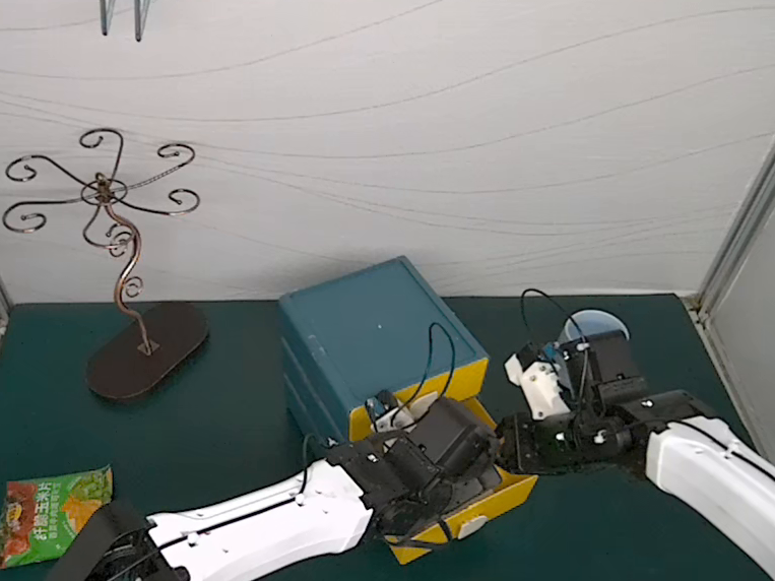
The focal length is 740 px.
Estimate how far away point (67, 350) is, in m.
1.158
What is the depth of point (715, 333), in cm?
127.4
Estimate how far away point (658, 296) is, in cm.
127.8
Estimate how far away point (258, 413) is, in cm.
110.2
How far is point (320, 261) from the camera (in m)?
1.176
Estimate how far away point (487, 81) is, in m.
0.975
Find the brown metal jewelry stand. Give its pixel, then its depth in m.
(138, 364), 1.130 m
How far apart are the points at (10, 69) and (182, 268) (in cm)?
37.4
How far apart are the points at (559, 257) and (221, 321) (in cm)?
56.0
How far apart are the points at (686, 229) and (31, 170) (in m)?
0.968
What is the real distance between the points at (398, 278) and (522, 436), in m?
0.281
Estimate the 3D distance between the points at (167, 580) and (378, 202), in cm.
77.3
